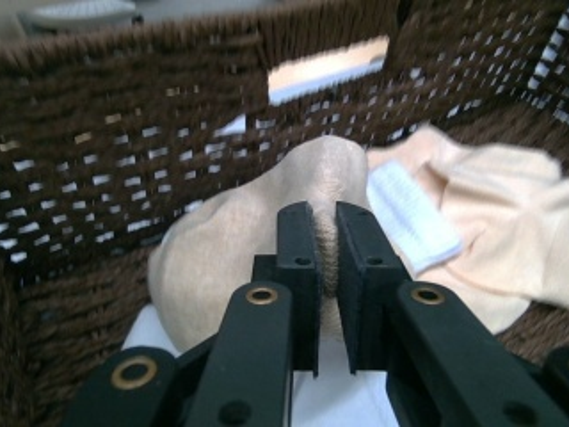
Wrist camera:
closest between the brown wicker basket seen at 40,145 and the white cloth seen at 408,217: brown wicker basket
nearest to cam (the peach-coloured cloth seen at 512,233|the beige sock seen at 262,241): beige sock
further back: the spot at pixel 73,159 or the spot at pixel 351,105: spot at pixel 351,105
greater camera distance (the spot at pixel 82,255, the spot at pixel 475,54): spot at pixel 475,54
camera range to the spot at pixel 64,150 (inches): 6.4
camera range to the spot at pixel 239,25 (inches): 6.5
